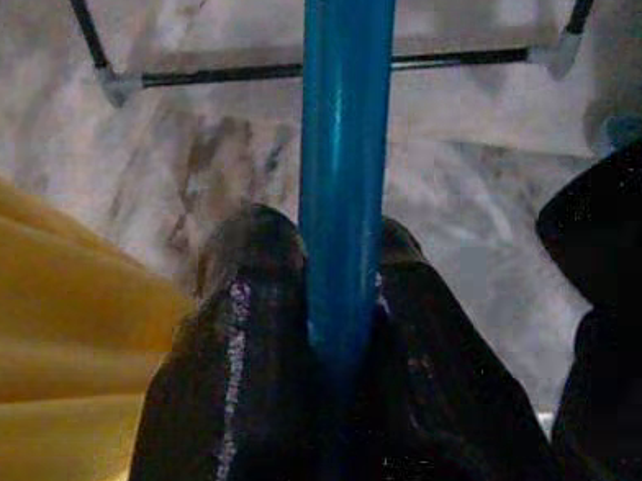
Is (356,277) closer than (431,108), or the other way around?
(356,277)

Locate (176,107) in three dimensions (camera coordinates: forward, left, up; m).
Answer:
(0.808, 0.182, 0.167)

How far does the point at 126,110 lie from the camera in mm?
807

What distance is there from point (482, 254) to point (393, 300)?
717 millimetres

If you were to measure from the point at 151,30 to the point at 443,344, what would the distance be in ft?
2.749

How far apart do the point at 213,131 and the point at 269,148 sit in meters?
0.073

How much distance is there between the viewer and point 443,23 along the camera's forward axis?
0.820 m

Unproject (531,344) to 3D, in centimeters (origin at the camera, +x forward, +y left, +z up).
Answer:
(74.7, -22.6, -11.2)

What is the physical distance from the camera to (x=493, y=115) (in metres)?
0.798

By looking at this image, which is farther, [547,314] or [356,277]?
[547,314]

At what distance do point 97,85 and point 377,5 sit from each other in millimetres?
822

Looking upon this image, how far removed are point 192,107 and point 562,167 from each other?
0.446 m

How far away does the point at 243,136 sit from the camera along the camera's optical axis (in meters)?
0.801

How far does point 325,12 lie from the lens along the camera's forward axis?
6.4cm

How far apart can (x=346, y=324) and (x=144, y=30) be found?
83.7 centimetres

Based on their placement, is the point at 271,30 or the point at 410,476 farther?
the point at 271,30

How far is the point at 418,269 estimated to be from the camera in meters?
0.077

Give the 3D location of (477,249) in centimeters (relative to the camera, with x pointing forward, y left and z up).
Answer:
(76.9, -17.5, -0.9)

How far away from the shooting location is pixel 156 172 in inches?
31.24

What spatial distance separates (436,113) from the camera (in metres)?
0.798

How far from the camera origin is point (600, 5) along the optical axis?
32.37 inches
